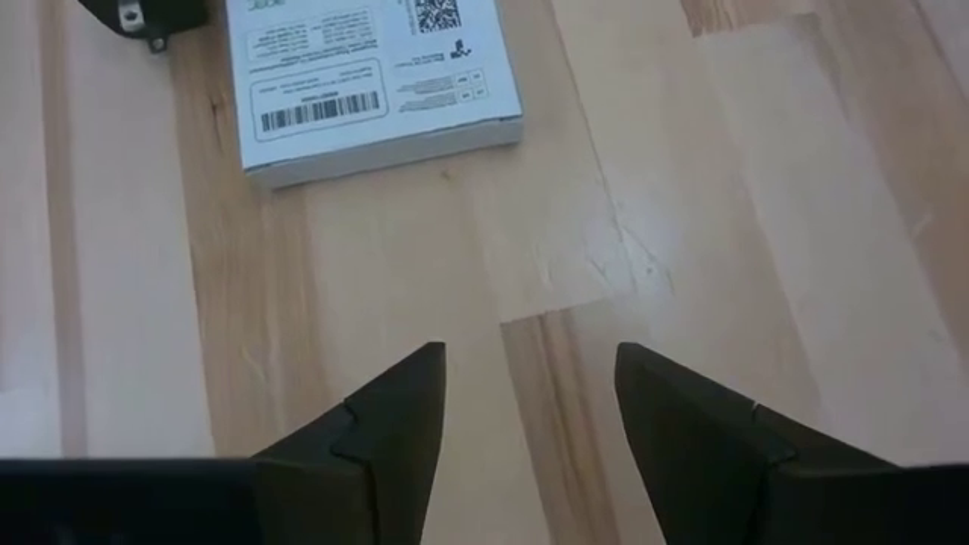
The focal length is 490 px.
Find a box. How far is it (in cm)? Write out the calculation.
Location: (374, 80)
Edge pixels: (234, 95), (510, 70)
Apparent size = sqrt((510 - 234)^2 + (95 - 70)^2) = 277 px
Actual size ≈ 8.5 cm
Distance from the camera = focal length * actual size / apparent size = 490 * 8.5 / 277 = 15.0 cm
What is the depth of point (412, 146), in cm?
15.2
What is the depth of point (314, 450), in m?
0.060
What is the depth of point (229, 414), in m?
0.147
